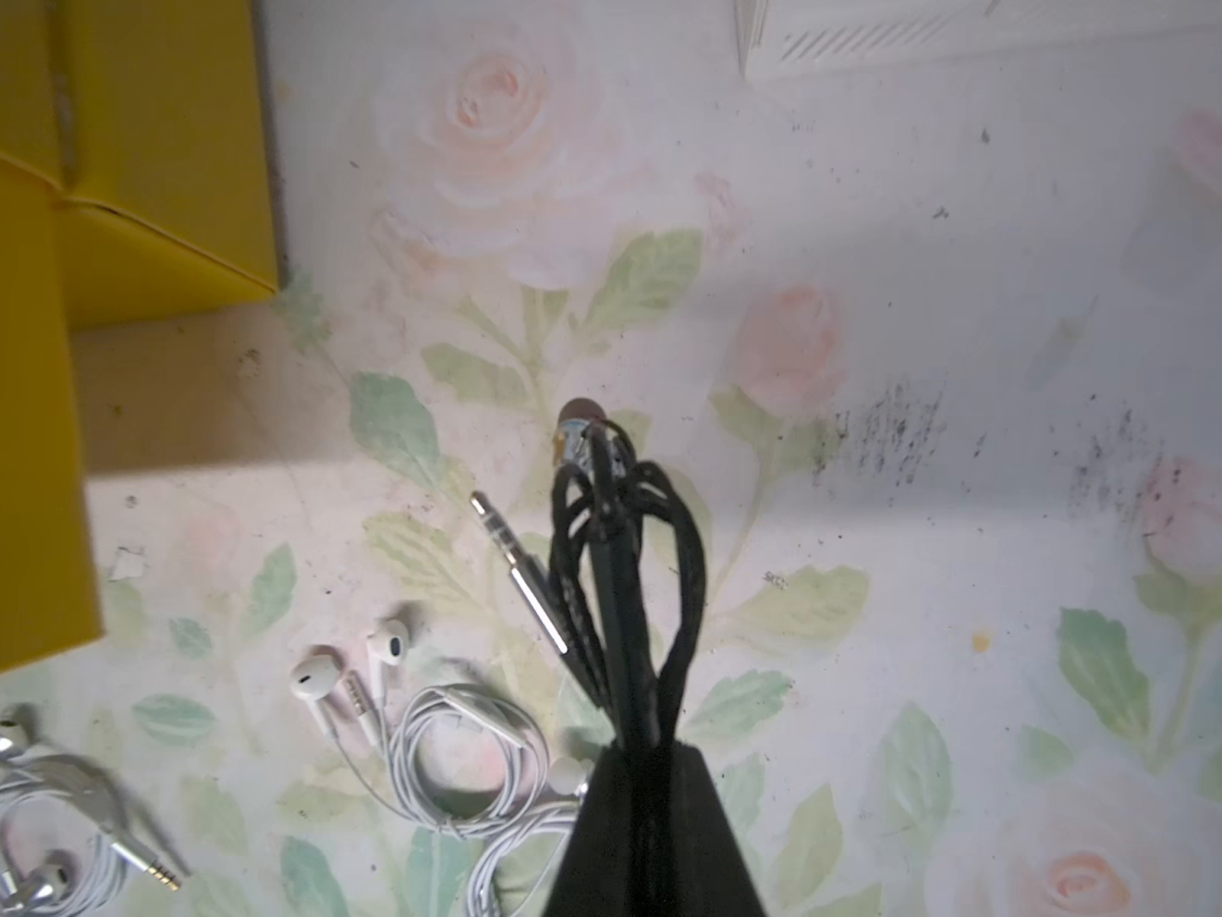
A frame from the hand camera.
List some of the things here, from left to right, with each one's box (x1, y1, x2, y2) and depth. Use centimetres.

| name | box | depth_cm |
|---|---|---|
| white plastic object | [289, 653, 342, 738] | 20.6 |
| white wired earphone | [290, 621, 588, 917] | 20.7 |
| white plastic object | [366, 620, 409, 708] | 19.5 |

